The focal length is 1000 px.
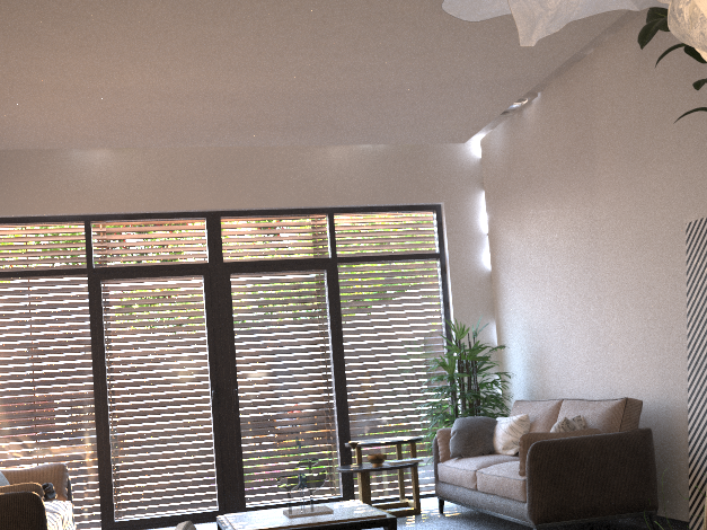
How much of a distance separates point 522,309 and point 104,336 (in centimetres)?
387

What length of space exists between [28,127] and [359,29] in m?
3.20

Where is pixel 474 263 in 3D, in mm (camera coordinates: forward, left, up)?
(10004, -1215, 17)

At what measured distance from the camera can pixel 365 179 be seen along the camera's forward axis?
32.5 ft

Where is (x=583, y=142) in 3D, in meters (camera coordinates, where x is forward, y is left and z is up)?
(7.86, -1.82, 0.97)

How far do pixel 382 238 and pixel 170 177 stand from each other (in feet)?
7.01

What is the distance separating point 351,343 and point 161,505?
2.35m

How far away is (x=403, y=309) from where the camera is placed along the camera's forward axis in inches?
393

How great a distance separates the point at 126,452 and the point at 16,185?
2613 mm

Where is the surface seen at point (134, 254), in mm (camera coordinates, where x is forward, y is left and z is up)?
(9509, 2046, 96)

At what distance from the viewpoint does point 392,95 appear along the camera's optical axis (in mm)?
8022

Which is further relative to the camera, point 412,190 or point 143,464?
point 412,190

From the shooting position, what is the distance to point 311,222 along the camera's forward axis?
9.90m

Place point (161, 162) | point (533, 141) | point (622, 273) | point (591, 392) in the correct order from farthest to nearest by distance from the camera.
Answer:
point (161, 162) > point (533, 141) > point (591, 392) > point (622, 273)

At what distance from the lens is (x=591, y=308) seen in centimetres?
782

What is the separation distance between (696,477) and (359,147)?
198 inches

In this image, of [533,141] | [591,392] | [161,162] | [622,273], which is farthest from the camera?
[161,162]

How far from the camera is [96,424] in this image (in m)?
9.15

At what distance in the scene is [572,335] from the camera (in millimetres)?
8194

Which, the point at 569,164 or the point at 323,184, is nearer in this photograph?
the point at 569,164

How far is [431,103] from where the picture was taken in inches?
327

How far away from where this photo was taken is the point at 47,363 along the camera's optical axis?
30.2 ft
